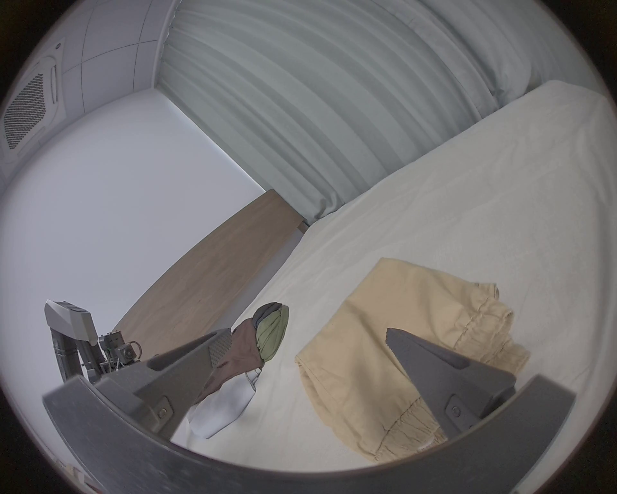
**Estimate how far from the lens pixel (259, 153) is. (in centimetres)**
116.1 cm

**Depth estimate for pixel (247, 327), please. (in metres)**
0.514 m

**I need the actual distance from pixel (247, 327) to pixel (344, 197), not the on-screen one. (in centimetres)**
99.6 cm

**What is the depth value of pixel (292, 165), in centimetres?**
113.9 cm

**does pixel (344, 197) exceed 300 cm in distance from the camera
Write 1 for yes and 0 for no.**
0

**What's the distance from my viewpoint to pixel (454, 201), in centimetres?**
29.6 cm

